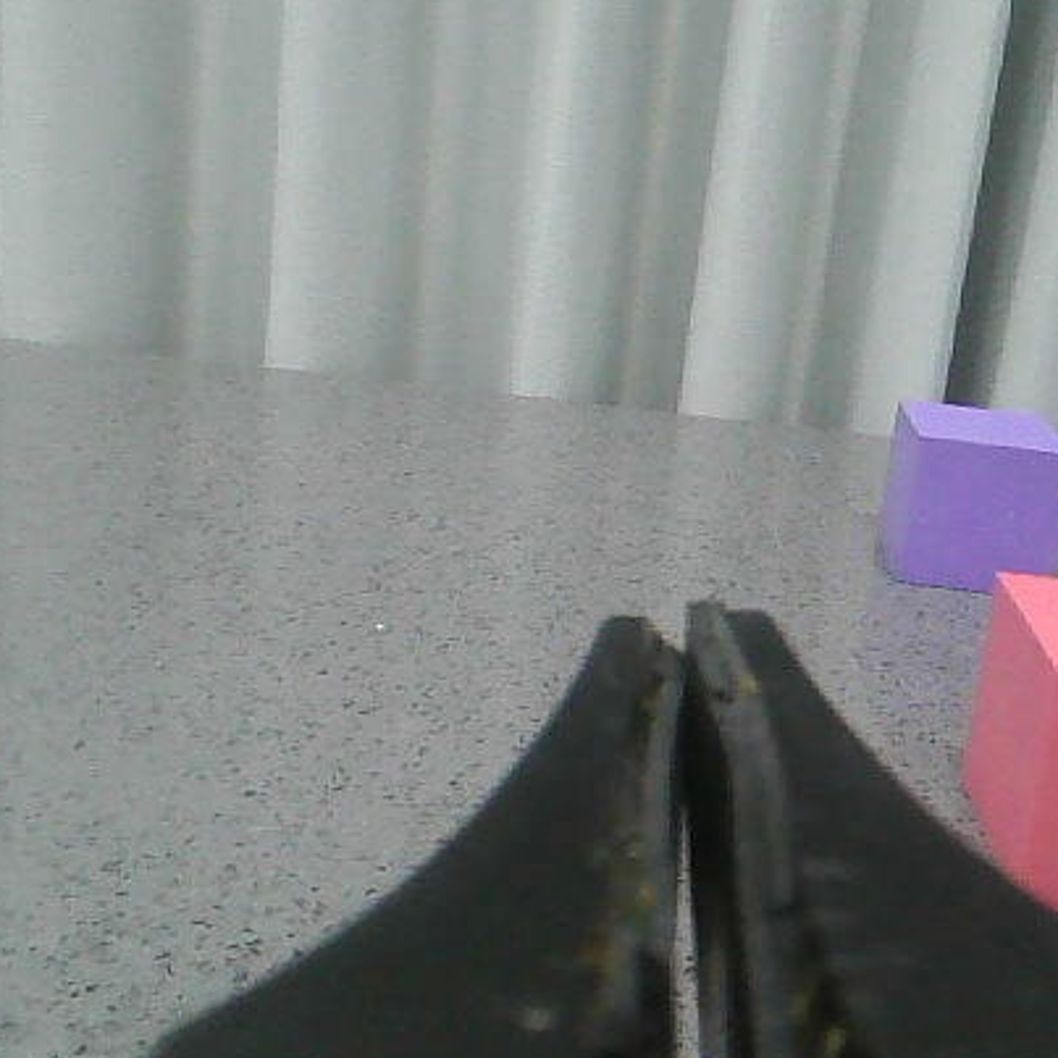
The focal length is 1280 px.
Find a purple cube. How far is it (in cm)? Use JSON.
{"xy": [977, 502], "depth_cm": 49.4}
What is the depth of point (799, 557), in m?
0.52
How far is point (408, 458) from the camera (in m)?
0.58
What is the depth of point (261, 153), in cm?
71.0
